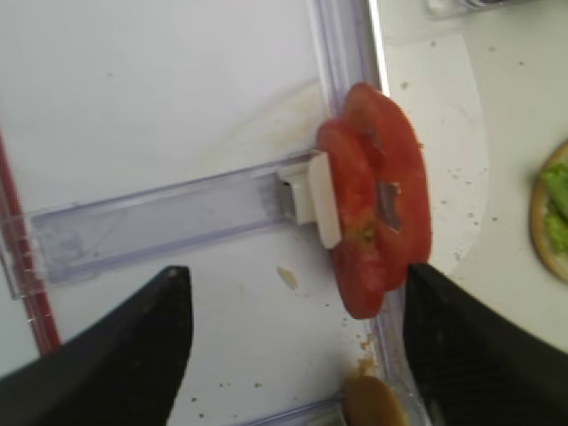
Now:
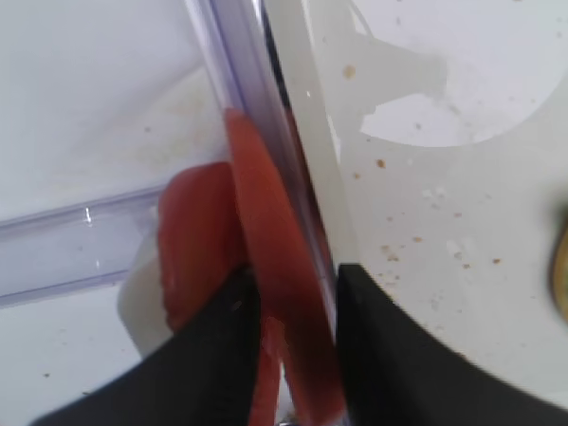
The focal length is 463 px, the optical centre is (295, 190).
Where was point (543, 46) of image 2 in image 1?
[506, 75]
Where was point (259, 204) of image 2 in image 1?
[394, 108]
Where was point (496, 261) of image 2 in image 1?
[494, 219]
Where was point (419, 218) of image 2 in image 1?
[445, 185]
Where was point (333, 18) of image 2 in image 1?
[395, 53]
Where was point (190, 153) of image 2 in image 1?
[302, 135]
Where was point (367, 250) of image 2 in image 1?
hidden
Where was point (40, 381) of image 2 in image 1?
hidden
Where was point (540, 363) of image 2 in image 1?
[533, 310]
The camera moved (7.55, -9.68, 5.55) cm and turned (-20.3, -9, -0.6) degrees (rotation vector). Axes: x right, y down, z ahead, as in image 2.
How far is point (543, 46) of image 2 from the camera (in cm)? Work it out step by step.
In image 1: (506, 75)
Lens distortion: small
Without the rotation = (506, 75) rotated by (20.3, 9, 0.6) degrees = (656, -147)
Parallax in y = -147 − 46 = -193 px
Pixels from centre = -147 − 190 = -337 px
Depth = (focal length × move down − pixels from centre × move ahead) / parallax = (463 × (-9.68) − (-337) × 5.55) / (-193) = (-4481.84 − (-1870.35)) / (-193) = -2611.49 / (-193) = 13.5 cm
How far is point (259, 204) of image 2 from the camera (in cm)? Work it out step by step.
In image 1: (394, 108)
Lens distortion: small
Without the rotation = (394, 108) rotated by (20.3, 9, 0.6) degrees = (497, -90)
Parallax in y = -90 − 204 = -294 px
Pixels from centre = -90 − 190 = -280 px
Depth = (focal length × move down − pixels from centre × move ahead) / parallax = (463 × (-9.68) − (-280) × 5.55) / (-294) = (-4481.84 − (-1554)) / (-294) = -2927.84 / (-294) = 10.0 cm
